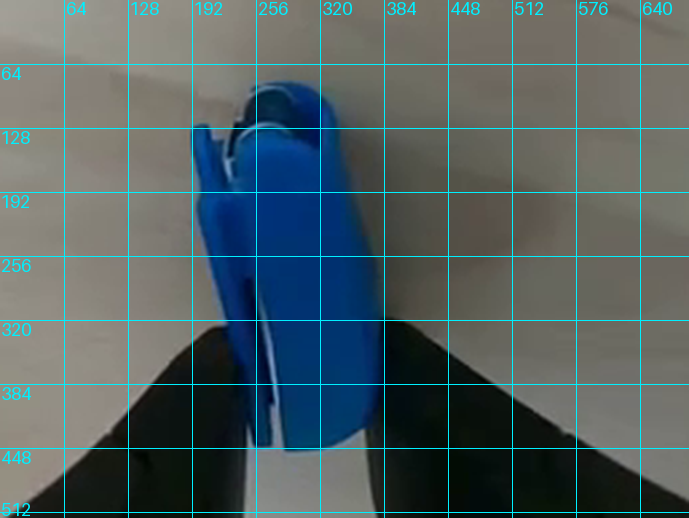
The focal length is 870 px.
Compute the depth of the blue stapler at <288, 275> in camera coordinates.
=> About 8.8 cm
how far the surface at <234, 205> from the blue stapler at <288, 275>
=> About 0.9 cm
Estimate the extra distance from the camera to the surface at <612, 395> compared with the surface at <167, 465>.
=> About 4.7 cm
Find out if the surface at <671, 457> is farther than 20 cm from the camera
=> No
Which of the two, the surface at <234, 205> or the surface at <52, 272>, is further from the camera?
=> The surface at <52, 272>
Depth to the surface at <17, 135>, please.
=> About 10.3 cm
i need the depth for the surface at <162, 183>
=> About 10.5 cm
